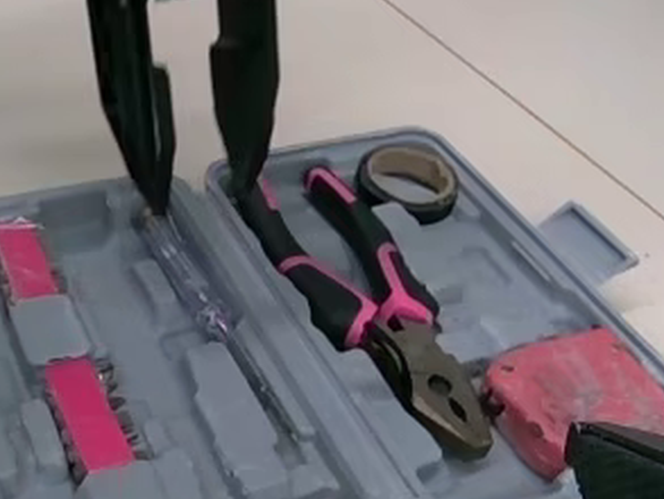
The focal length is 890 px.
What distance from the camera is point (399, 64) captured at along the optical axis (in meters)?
0.51

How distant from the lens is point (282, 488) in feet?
0.89

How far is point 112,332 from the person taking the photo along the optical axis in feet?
1.01

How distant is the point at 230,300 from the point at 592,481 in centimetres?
23.5

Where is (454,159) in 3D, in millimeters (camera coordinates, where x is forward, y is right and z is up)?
(424, 53, 40)

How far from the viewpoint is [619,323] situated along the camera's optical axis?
34.8 centimetres

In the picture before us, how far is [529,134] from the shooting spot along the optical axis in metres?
0.47

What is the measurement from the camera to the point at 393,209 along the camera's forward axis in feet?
1.27

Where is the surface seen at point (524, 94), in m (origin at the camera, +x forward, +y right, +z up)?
(0.505, 0.099, 0.081)

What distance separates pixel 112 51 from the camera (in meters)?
0.30

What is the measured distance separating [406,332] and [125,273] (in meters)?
0.11

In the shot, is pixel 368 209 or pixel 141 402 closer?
pixel 141 402

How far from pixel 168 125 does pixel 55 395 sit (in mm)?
102

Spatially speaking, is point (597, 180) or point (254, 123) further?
point (597, 180)

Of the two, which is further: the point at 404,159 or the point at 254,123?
the point at 404,159

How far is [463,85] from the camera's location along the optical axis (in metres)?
0.50

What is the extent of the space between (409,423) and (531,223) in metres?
0.15

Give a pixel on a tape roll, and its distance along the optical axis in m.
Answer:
[399,173], 0.416 m
